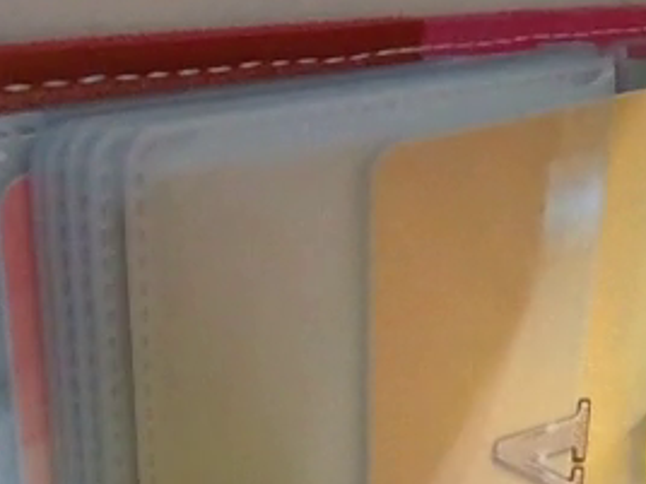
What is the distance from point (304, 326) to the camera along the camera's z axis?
3.40 inches

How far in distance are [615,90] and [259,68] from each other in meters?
0.046

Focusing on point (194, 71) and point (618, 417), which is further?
point (618, 417)

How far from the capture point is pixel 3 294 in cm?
7.4

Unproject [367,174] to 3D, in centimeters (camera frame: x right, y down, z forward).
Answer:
(0.4, -0.6, 8.6)

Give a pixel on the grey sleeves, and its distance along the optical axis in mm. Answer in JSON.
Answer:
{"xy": [71, 355], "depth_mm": 76}

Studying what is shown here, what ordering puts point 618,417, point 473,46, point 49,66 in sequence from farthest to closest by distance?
point 618,417
point 473,46
point 49,66

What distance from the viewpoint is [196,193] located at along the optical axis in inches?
3.00

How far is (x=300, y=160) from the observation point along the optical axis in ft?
0.267

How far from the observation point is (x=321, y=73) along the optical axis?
8.8cm

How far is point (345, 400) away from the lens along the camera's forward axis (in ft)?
0.300

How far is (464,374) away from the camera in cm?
10.0

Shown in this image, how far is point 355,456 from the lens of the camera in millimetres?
94

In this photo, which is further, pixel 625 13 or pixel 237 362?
pixel 625 13

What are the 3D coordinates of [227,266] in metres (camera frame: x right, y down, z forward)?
(-0.008, 0.002, 0.080)

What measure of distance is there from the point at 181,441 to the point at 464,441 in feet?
0.116

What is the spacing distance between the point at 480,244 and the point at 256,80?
0.096 ft

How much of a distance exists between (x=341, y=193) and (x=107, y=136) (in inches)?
0.89
